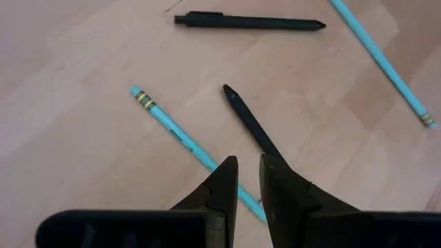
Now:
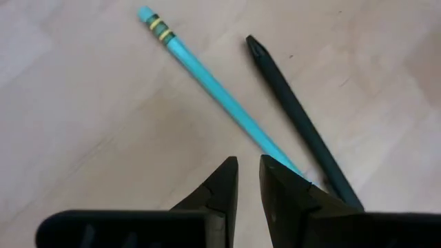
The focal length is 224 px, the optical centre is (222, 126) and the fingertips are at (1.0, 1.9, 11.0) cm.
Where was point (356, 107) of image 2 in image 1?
[310, 133]
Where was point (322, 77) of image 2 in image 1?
[281, 112]
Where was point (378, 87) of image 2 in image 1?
[326, 118]
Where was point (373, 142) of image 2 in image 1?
[328, 160]
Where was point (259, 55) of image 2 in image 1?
[232, 97]
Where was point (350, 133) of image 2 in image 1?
[309, 154]
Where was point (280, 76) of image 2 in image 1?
[248, 111]
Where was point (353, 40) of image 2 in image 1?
[302, 84]
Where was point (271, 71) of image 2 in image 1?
[241, 107]
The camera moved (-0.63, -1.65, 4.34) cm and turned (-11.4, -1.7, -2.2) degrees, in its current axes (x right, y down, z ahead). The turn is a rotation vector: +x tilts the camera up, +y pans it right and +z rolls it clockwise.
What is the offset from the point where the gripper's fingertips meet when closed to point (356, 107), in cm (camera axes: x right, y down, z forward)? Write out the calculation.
Match in image 1: (310, 133)
Lens distortion: small
With the camera's turn undone = (310, 133) rotated by (11.4, 1.7, 2.2) degrees = (319, 92)
Parallax in x = 319 - 356 = -37 px
Pixels from centre = 319 - 222 = 97 px
Depth = (focal length · move right - pixels from centre · move ahead) / parallax = (224 · (-0.63) - 97 · 4.34) / (-37) = (-141.12 - 420.98) / (-37) = -562.1 / (-37) = 15.2 cm
Right of the camera = (x - centre x) · depth / focal length = (356 - 222) · 15.2 / 224 = 9.1 cm
Down from the camera = (y - centre y) · depth / focal length = (107 - 126) · 15.2 / 224 = -1.3 cm
Offset = (right, down, depth) - fingertips = (9.1, -1.3, 15.2) - (1.0, 1.9, 11.0) = (8.1, -3.2, 4.2) cm
Between the fingers? no
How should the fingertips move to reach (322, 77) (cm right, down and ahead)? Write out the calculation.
Match in image 1: (281, 112)
Lens distortion: small
With the camera's turn undone = (281, 112) rotated by (11.4, 1.7, 2.2) degrees = (292, 68)
Parallax in x = 292 - 322 = -30 px
Pixels from centre = 292 - 222 = 70 px
Depth = (focal length · move right - pixels from centre · move ahead) / parallax = (224 · (-0.63) - 70 · 4.34) / (-30) = (-141.12 - 303.8) / (-30) = -444.92 / (-30) = 14.8 cm
Right of the camera = (x - centre x) · depth / focal length = (322 - 222) · 14.8 / 224 = 6.6 cm
Down from the camera = (y - centre y) · depth / focal length = (77 - 126) · 14.8 / 224 = -3.2 cm
Offset = (right, down, depth) - fingertips = (6.6, -3.2, 14.8) - (1.0, 1.9, 11.0) = (5.6, -5.1, 3.8) cm
Between the fingers? no
